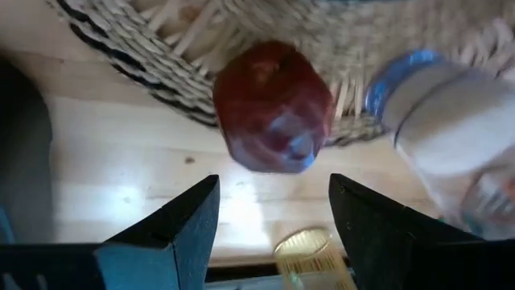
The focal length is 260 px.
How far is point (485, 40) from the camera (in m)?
0.198
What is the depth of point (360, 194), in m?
0.085
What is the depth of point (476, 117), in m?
0.132
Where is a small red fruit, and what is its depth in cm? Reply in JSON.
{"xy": [273, 108], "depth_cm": 11.8}
